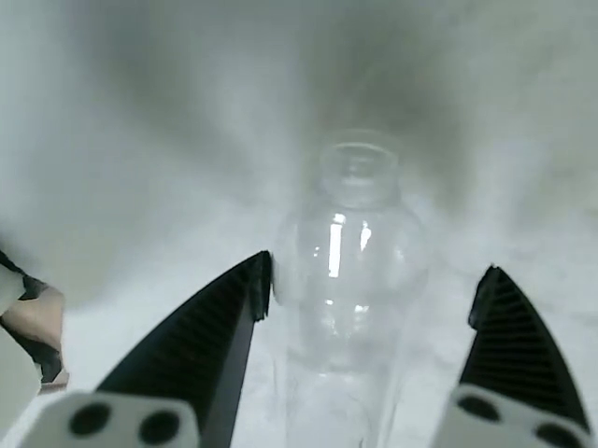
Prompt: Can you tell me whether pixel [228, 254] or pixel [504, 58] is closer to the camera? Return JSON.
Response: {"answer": "pixel [504, 58]"}

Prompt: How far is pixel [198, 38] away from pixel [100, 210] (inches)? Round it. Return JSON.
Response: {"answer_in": 3}

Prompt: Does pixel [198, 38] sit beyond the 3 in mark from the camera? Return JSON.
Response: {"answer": true}

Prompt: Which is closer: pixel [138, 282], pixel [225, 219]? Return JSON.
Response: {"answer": "pixel [225, 219]"}

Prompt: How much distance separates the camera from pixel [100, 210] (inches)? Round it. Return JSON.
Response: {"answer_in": 6}

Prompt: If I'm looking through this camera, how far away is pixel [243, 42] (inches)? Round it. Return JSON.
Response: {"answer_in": 4}

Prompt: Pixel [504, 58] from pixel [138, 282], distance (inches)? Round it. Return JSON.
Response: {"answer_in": 6}

